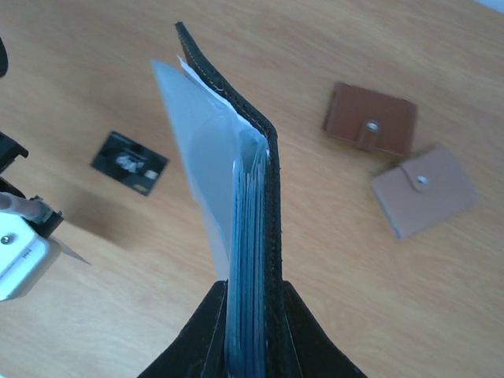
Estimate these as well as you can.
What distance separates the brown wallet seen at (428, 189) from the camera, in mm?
About 356 millimeters.

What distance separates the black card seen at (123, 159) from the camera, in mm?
About 382 millimeters.

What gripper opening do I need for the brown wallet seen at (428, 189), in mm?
About 77 millimeters.

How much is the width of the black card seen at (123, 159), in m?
About 0.051 meters.

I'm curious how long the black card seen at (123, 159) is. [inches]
About 3.2 inches.

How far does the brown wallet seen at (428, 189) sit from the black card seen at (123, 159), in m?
About 0.366 meters.

